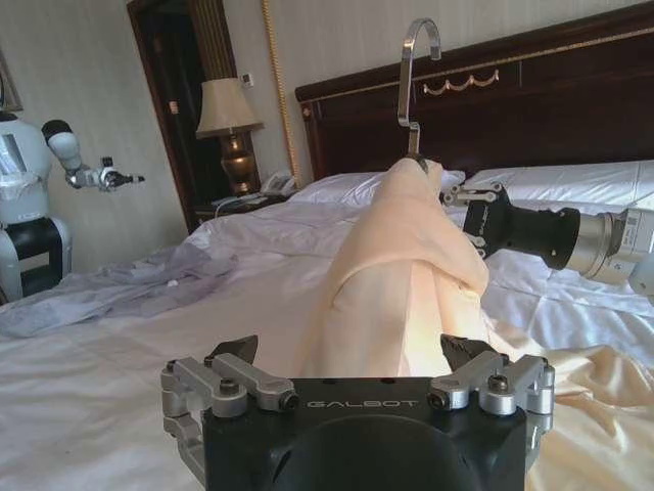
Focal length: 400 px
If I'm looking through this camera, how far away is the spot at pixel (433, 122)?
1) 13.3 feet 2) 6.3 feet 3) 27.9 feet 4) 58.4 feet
2
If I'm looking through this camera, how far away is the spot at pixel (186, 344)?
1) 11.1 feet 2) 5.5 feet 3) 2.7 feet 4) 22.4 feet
3
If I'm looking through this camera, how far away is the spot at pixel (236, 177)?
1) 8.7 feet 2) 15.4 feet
1
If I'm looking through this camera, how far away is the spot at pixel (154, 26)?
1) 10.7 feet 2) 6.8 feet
1
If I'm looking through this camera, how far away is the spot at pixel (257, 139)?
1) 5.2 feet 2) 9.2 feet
2
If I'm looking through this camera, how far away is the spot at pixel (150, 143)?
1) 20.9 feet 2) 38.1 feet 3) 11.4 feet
3
